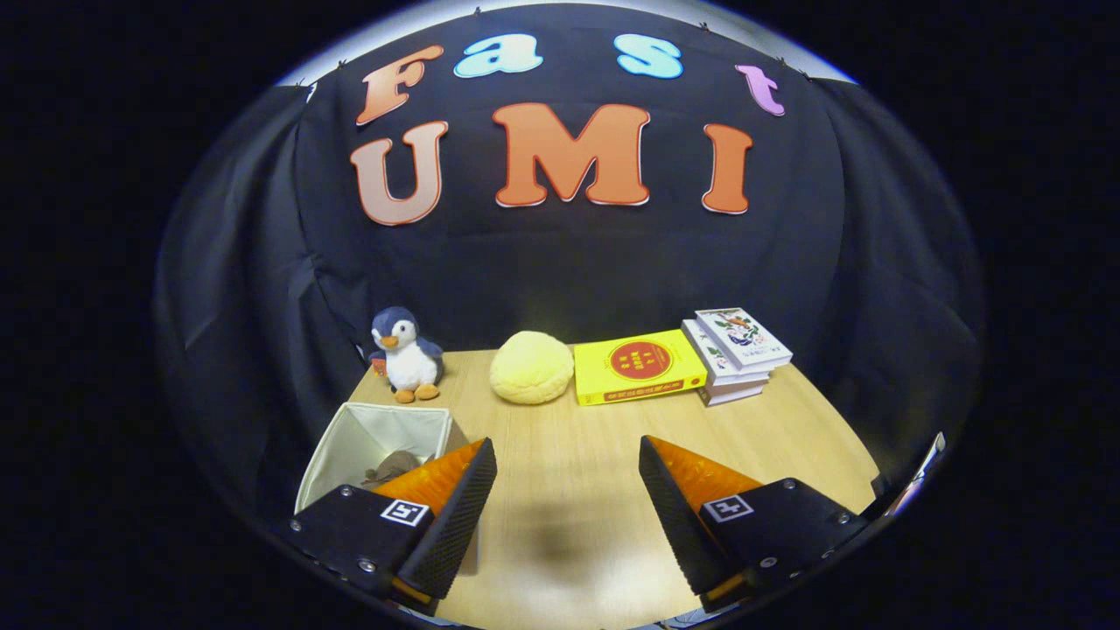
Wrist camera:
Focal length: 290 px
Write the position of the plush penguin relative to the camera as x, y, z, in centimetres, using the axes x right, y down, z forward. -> (-32.3, 7.1, 54.0)
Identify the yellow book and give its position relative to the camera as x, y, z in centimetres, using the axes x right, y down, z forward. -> (15.5, 9.4, 57.2)
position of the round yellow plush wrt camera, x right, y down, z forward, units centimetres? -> (-6.7, 8.7, 50.6)
